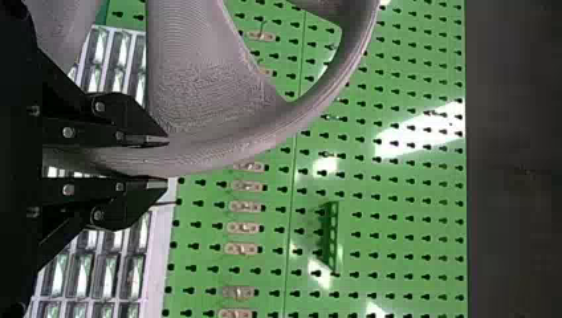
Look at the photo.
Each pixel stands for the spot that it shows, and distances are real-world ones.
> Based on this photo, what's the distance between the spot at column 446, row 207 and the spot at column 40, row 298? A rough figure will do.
91 cm.
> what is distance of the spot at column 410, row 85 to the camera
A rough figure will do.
81 cm.
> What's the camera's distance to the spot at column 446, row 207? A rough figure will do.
78 cm.
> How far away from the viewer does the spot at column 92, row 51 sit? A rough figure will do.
54 cm.
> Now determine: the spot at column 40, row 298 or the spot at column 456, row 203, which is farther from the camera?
The spot at column 456, row 203.
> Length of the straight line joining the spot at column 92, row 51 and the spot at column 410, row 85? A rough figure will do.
78 cm.
